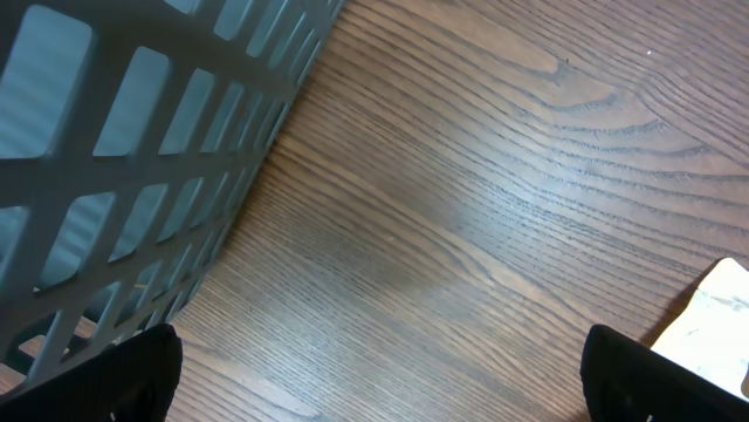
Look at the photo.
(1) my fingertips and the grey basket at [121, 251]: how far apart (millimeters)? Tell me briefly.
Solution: Distance is 88 millimetres.
